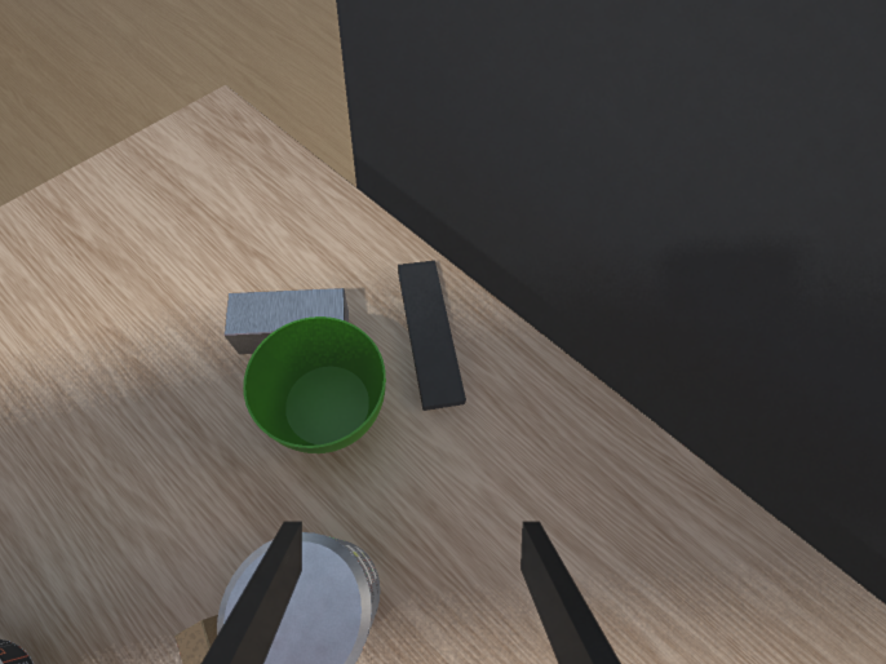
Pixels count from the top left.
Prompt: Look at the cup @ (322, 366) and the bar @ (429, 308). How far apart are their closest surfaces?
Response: ~3.5 cm

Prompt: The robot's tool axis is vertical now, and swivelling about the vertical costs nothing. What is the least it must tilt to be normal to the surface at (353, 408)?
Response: ~0 degrees

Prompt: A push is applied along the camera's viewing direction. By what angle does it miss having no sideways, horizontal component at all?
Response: ~27 degrees

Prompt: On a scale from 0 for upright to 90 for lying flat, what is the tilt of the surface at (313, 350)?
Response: ~18 degrees

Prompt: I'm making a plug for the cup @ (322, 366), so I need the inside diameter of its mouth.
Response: ~8.9 cm

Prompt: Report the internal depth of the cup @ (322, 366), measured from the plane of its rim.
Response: ~5.7 cm

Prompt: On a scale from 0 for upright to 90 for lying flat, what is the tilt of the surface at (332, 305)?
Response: ~90 degrees

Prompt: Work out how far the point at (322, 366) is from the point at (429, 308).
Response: ~10.3 cm

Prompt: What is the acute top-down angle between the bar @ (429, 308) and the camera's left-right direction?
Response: ~79 degrees

